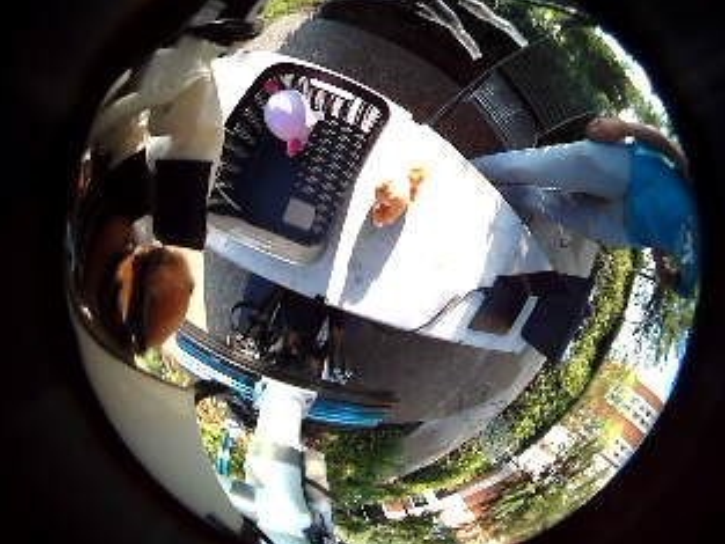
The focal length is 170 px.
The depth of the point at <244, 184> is 350 mm.
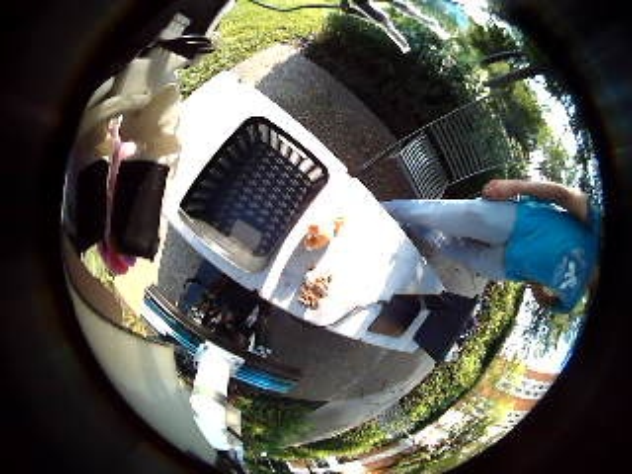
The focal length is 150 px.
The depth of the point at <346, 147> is 1096 mm.
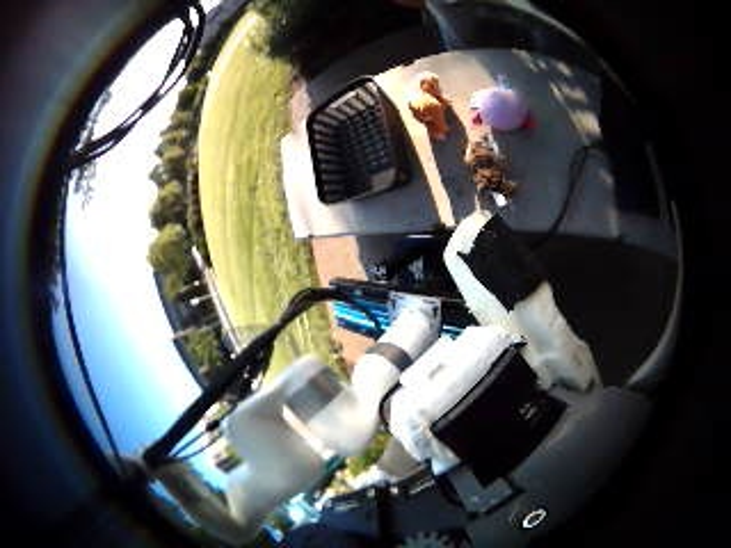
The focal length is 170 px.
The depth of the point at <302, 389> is 216 mm.
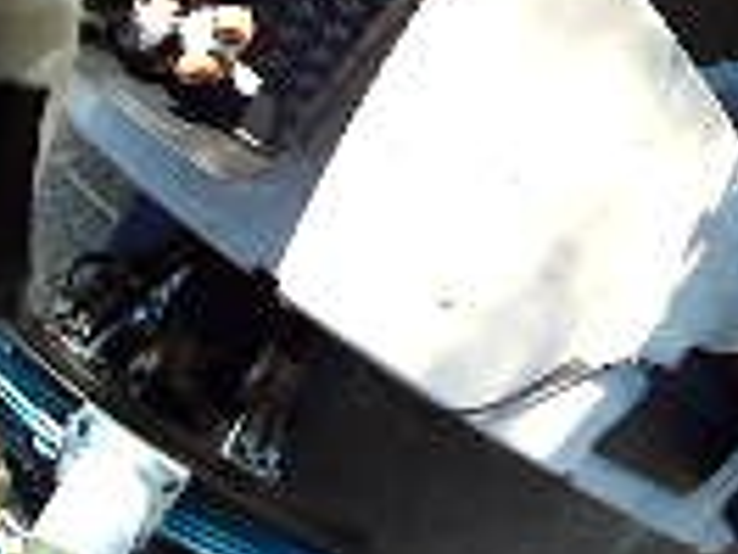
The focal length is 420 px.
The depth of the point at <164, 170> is 495 mm.
